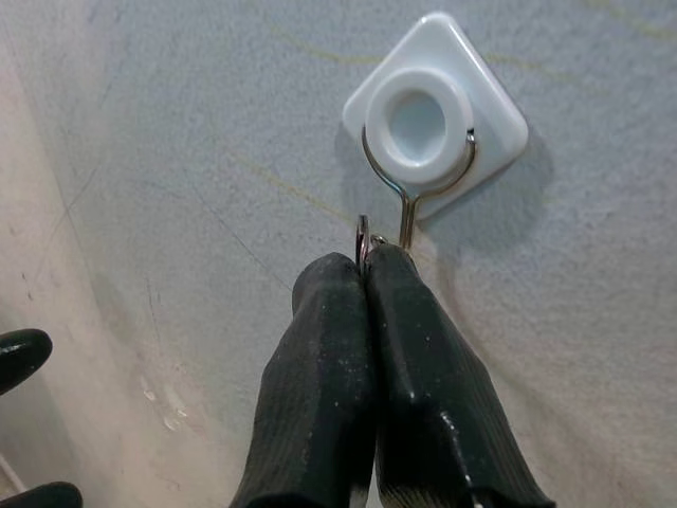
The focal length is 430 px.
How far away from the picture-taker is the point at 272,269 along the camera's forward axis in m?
0.178

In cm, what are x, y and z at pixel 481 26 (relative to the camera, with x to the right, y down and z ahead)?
(3.5, -5.1, 9.9)

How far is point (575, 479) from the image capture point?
121 mm

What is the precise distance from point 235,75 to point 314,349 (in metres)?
0.125

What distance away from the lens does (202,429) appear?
0.911 ft

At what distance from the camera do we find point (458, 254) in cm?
12.1

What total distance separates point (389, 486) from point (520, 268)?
0.227 feet

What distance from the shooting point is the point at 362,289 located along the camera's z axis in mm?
92

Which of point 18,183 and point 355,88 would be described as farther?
point 18,183

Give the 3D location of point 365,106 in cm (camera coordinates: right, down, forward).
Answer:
(1.0, -4.0, 12.1)

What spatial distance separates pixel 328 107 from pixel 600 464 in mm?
128

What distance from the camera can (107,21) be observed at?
0.195 metres

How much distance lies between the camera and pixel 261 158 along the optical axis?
0.161m

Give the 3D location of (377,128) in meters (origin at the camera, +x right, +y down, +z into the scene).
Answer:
(0.012, -0.033, 0.117)

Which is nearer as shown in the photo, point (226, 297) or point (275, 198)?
point (275, 198)

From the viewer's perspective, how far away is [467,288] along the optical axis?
12.3 centimetres

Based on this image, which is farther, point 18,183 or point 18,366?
point 18,183

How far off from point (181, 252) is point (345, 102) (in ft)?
0.428

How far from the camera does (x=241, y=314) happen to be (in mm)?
203

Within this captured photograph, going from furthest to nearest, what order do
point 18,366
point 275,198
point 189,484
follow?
1. point 189,484
2. point 18,366
3. point 275,198

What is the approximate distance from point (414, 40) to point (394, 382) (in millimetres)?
86

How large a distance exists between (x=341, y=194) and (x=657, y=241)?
0.281ft

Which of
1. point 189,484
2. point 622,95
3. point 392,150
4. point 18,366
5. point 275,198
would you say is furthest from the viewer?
point 189,484
